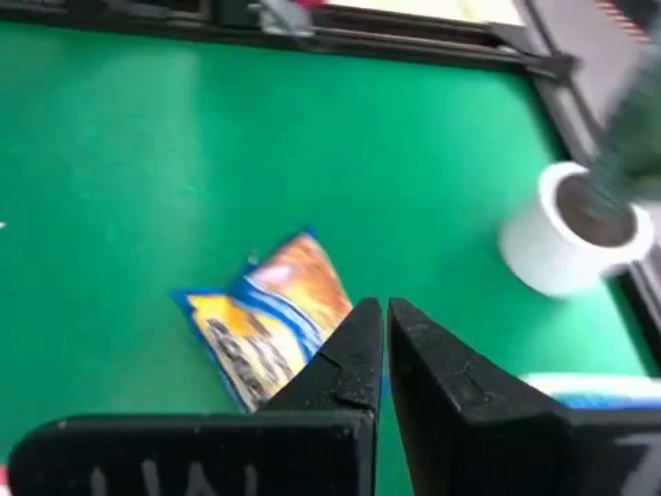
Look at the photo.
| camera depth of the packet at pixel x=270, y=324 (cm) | 33.5 |
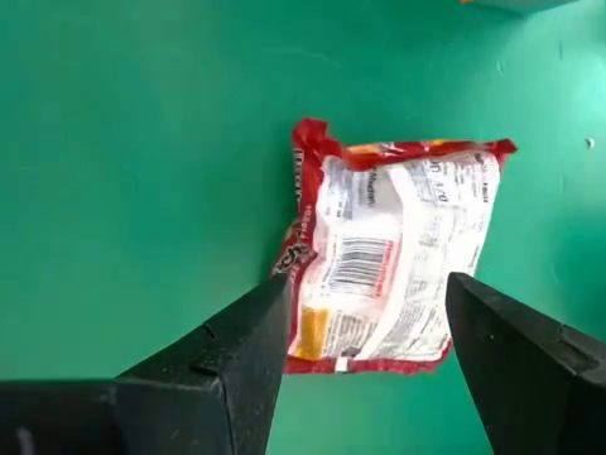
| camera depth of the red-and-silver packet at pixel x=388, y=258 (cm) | 18.9 |
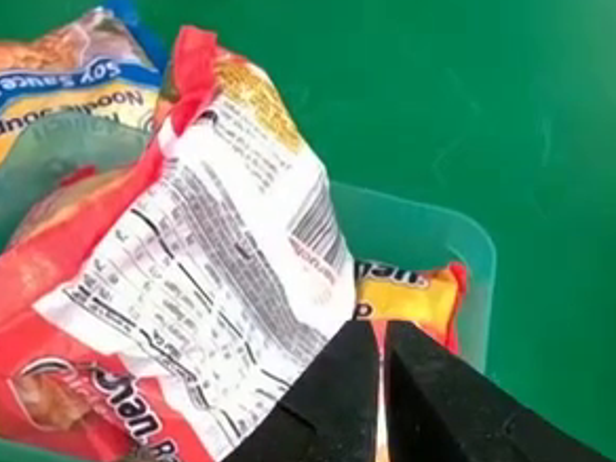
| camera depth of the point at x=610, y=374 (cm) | 30.9 |
